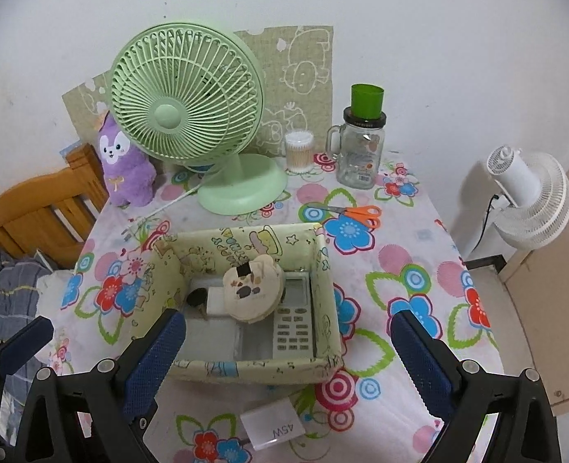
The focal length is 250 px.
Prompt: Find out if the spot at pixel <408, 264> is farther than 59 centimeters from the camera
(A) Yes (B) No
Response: (B)

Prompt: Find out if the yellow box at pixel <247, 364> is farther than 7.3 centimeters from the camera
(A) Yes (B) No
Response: (A)

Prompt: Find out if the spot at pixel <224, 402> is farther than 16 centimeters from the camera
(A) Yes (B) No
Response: (A)

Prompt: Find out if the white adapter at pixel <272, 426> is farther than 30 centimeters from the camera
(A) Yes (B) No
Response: (B)

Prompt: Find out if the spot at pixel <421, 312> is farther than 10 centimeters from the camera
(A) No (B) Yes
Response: (B)

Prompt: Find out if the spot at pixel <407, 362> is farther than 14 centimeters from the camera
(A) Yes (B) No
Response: (B)

